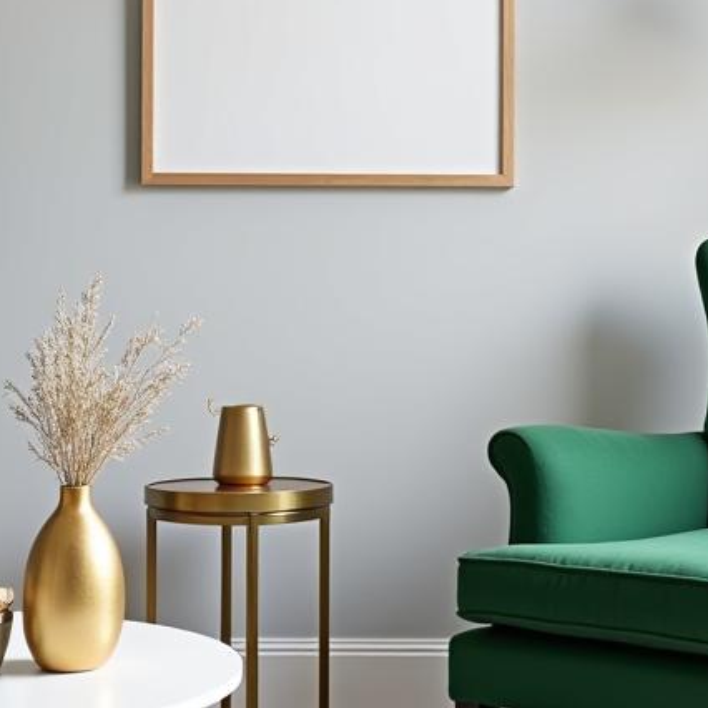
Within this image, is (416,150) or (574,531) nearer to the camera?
(574,531)

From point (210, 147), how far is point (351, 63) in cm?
35

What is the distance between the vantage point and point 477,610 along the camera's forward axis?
270 cm

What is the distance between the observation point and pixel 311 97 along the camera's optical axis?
3616 millimetres

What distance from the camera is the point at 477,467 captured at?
366 centimetres

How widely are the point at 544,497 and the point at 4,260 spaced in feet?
4.77

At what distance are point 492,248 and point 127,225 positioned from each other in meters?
0.79

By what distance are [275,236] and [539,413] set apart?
0.69m

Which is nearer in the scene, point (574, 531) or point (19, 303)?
point (574, 531)

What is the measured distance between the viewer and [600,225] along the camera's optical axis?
361cm

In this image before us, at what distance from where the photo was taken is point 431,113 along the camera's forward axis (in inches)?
142

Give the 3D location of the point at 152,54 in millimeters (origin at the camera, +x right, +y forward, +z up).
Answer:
(-431, 3620, 644)

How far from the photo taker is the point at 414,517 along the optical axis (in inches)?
144

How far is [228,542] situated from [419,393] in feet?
1.78

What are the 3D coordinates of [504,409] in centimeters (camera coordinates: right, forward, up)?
(33, 365, -12)

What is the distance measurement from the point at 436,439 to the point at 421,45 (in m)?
0.85

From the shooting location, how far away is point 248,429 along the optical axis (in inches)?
131

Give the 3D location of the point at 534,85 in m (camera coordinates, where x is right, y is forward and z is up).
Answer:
(0.39, 3.61, 0.58)

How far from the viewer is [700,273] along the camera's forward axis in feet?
10.8

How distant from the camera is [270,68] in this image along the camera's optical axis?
3621 mm

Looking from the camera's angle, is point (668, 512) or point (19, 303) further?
point (19, 303)
